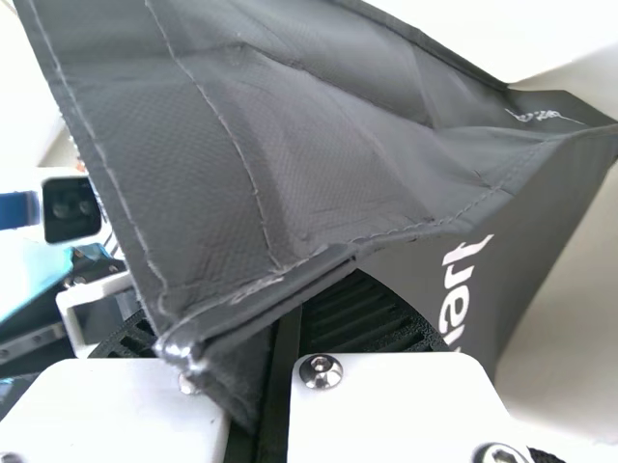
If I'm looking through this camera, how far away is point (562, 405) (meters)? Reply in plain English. Point (562, 405) lies at roughly 0.317 m from the camera.
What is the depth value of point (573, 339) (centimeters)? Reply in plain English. In camera coordinates, point (573, 339) has a depth of 33.9 cm.
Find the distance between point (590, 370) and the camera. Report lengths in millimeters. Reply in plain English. In this image, the depth of point (590, 370) is roughly 315 mm.
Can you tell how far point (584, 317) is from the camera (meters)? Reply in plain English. Measured from the camera, point (584, 317) is 0.341 m away.
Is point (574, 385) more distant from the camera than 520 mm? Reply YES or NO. NO.
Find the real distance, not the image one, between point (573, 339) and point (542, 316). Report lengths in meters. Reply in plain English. The 3D distance between point (573, 339) and point (542, 316) comes to 0.038 m.
